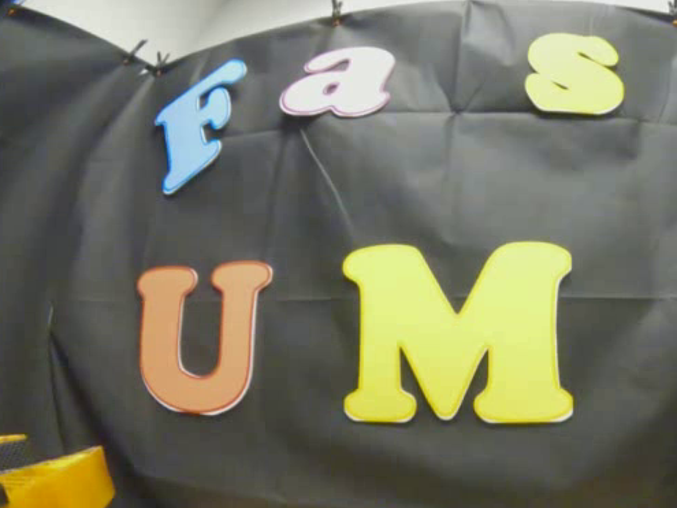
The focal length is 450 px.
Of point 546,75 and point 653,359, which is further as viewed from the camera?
point 546,75

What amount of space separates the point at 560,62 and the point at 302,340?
2.351 ft

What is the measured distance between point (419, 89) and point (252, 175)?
35.0cm

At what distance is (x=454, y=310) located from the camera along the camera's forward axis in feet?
2.058

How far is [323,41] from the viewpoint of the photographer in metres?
0.887

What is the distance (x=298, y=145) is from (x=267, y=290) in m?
0.297

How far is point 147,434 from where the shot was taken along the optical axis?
0.754 meters

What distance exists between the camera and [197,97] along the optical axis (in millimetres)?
941

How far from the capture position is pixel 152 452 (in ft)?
2.439

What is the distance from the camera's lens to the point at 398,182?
70.8 centimetres

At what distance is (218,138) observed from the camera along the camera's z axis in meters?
0.886

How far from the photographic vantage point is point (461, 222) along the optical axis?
65.3 centimetres

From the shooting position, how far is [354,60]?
0.835 m

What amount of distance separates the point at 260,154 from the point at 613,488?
3.003 ft

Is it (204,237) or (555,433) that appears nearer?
(555,433)

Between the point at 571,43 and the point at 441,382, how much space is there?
29.51 inches

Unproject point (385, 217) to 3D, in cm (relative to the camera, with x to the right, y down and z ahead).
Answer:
(7.2, -6.6, 70.4)

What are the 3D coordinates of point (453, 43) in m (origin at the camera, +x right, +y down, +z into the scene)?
(0.172, -0.476, 0.760)

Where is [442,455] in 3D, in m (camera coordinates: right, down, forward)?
(0.139, 0.335, 0.572)

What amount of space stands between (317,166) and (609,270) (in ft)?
1.717

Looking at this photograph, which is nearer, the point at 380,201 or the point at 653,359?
the point at 653,359
